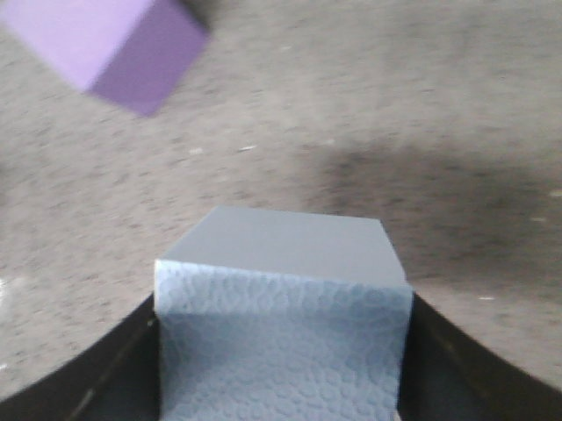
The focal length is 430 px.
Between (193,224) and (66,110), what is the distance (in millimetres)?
106

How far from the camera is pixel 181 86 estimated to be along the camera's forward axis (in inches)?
9.93

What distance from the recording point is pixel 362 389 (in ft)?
0.339

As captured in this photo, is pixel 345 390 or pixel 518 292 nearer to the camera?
pixel 345 390

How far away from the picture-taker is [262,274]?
0.332ft

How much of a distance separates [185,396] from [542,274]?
19.0cm

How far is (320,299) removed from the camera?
10.1 cm

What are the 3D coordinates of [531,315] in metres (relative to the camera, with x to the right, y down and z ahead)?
(0.127, 0.058, 0.219)

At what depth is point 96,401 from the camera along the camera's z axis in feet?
0.222

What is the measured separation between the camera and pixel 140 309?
0.100m

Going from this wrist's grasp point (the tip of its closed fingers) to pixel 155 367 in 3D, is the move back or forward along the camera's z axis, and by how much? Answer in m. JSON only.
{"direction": "back", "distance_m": 0.019}

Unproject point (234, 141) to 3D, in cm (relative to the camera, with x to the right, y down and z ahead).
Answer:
(-2.5, -3.4, 24.6)

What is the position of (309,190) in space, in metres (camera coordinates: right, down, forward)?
(0.017, -0.005, 0.239)

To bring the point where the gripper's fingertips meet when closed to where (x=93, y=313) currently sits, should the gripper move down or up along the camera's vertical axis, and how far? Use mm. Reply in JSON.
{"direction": "down", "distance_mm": 35}

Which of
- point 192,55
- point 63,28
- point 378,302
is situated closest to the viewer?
point 378,302

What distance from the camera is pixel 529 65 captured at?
0.222 m

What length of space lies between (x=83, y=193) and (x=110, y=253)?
40 mm

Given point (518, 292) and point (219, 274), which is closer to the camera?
point (219, 274)

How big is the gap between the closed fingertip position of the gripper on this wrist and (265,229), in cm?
3.0

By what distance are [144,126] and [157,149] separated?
1.6 centimetres

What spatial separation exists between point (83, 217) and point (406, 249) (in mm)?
187

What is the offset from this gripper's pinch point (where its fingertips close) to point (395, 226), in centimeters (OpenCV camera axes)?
(5.9, -1.8, 11.4)

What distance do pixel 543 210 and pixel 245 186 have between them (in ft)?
0.506

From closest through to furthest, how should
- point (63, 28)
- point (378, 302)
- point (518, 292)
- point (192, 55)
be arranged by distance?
1. point (378, 302)
2. point (63, 28)
3. point (518, 292)
4. point (192, 55)

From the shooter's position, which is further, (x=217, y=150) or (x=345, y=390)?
(x=217, y=150)

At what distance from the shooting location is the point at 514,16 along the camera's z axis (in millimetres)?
223

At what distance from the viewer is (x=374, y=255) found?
0.382ft
